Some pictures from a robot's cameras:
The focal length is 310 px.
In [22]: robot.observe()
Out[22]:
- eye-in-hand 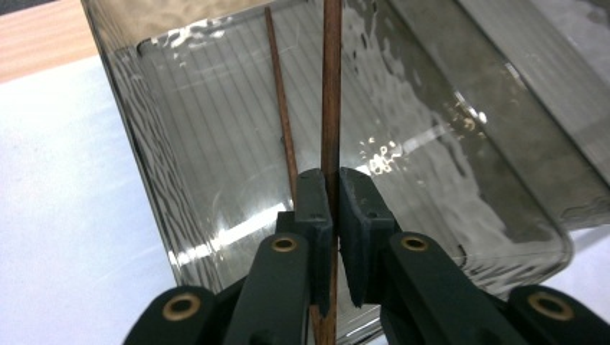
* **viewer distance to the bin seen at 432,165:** 19.8 cm
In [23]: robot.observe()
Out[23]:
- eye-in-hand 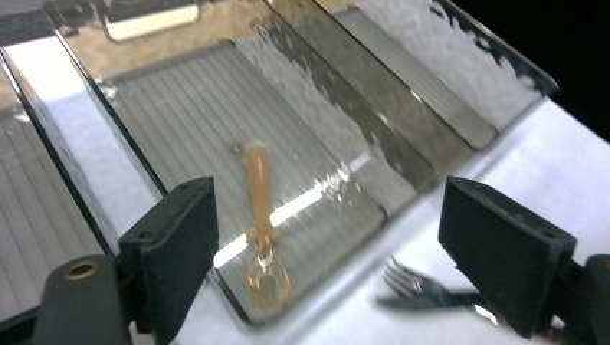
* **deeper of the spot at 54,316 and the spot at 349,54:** The spot at 349,54
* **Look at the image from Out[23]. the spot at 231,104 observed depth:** 29.7 cm
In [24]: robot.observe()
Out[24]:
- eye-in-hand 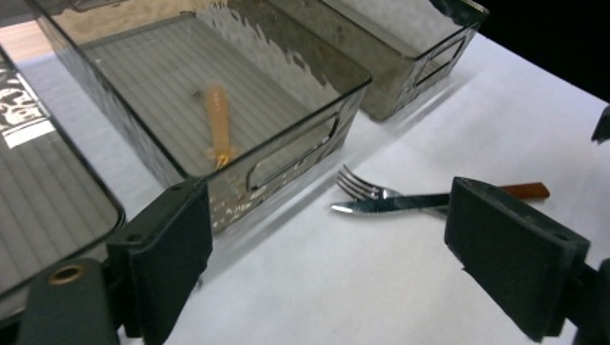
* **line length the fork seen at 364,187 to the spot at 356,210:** 2.7 cm
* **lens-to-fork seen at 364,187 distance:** 26.2 cm
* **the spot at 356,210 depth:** 24.4 cm
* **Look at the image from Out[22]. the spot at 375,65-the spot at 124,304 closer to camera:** The spot at 124,304
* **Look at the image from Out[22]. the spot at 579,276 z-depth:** 20.2 cm
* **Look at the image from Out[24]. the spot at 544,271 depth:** 6.5 cm
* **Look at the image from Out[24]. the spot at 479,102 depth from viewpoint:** 35.9 cm
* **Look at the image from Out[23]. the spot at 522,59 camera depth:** 30.8 cm
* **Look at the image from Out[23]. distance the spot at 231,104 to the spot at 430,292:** 23.8 cm
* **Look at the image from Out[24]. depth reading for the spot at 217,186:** 17.1 cm
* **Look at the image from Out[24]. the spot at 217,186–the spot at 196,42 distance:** 23.5 cm
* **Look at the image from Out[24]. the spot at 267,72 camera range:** 32.1 cm
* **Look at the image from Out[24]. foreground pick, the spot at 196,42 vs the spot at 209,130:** The spot at 209,130
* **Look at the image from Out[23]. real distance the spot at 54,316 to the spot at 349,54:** 27.4 cm
